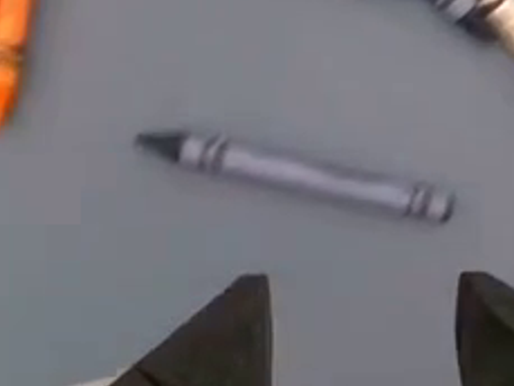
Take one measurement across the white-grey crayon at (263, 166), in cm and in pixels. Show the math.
True size ≈ 9.3 cm
Edge pixels: (138, 137), (453, 210)
Apparent size = sqrt((453 - 138)^2 + (210 - 137)^2) = 323 px
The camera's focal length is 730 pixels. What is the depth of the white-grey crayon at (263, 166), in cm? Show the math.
Depth = focal length * true size / apparent size = 730 * 9.3 / 323 = 21.0 cm
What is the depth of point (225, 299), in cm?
9.5
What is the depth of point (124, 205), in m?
0.208
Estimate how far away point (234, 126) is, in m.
0.208
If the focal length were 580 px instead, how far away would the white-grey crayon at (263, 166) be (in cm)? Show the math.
Depth = focal length * true size / apparent size = 580 * 9.3 / 323 = 16.7 cm
